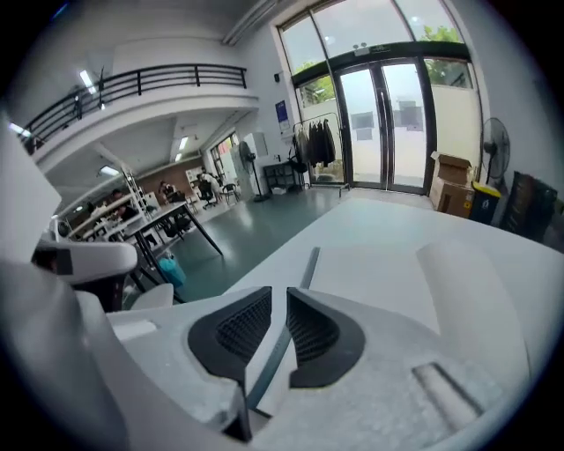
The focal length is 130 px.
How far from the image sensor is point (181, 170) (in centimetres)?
461.4

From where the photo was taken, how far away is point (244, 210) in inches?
113.32

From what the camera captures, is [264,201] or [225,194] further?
[225,194]

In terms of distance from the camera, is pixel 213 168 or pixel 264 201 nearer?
pixel 264 201

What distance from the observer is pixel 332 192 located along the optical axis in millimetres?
2668

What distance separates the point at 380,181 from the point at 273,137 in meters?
2.671

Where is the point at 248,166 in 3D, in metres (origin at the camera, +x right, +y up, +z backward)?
(-0.745, 1.423, -3.170)

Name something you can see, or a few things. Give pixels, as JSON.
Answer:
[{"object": "pages", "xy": [378, 273]}, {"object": "grey edge strip", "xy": [309, 270]}]

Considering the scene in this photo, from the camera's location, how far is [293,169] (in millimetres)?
3113

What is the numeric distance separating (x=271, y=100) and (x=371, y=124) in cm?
229.3

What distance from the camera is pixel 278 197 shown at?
315.0cm

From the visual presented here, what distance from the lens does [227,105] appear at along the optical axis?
2377mm

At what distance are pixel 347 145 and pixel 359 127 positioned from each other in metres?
0.427

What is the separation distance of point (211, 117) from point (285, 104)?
238.0cm

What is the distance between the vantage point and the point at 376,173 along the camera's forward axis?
2.185 m

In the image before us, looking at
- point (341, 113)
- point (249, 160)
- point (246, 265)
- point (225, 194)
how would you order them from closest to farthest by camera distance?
point (246, 265), point (341, 113), point (249, 160), point (225, 194)

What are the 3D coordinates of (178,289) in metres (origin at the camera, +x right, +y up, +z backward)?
(-1.097, -0.733, -1.175)

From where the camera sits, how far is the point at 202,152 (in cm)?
495.0
